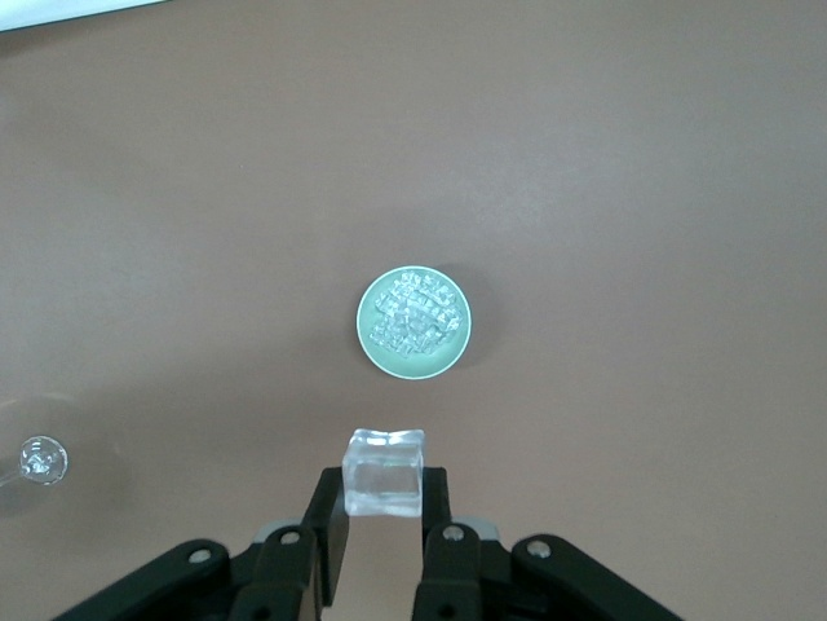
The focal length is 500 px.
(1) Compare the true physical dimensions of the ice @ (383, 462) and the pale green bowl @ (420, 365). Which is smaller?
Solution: ice
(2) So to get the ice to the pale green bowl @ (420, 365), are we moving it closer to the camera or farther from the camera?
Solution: farther
